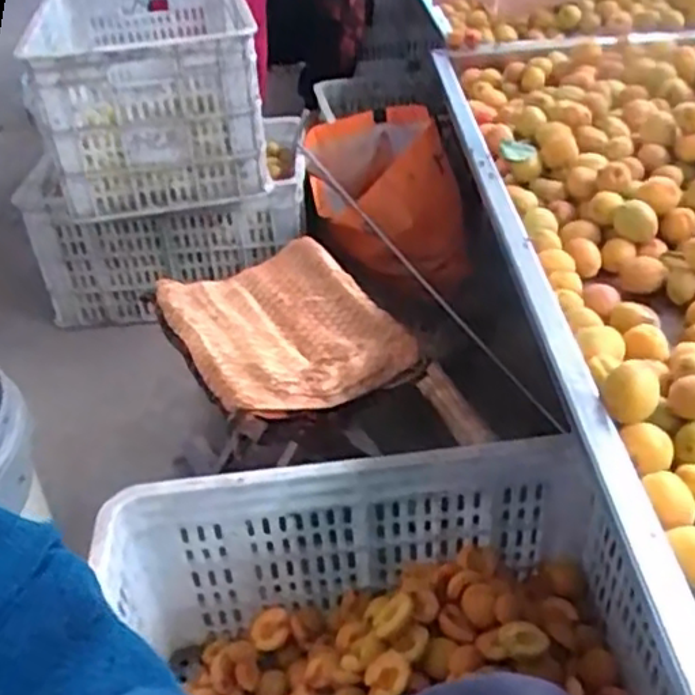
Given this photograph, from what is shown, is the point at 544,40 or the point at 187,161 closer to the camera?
the point at 187,161

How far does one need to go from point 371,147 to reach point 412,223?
176mm

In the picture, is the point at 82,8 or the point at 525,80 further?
the point at 82,8

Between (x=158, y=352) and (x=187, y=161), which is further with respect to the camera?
(x=158, y=352)

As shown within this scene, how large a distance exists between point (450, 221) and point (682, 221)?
1.966 ft

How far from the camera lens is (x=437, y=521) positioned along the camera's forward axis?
0.89 meters

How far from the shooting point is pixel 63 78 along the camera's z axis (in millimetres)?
1182

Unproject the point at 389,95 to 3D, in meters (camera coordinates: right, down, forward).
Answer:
(0.101, -0.600, 1.886)

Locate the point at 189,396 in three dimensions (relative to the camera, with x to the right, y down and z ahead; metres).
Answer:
(-0.274, 0.085, 1.385)

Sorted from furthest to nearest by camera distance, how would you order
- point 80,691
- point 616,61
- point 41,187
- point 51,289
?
point 51,289 → point 41,187 → point 616,61 → point 80,691

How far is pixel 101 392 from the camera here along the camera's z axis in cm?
146.0

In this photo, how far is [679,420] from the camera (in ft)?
2.05

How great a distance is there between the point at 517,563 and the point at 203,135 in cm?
82.4

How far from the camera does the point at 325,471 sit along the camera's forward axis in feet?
2.73

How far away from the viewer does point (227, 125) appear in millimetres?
1300

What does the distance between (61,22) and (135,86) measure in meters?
0.43

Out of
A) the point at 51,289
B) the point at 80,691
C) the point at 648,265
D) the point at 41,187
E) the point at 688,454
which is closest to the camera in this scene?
the point at 80,691

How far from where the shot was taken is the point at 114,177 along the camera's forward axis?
129.3 cm

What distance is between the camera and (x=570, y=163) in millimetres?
985

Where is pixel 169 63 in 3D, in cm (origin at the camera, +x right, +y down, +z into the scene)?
(-27.0, -43.1, 120.0)

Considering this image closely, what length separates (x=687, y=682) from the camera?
1.432 ft

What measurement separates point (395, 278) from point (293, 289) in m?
0.41

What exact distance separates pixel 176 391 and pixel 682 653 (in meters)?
1.08
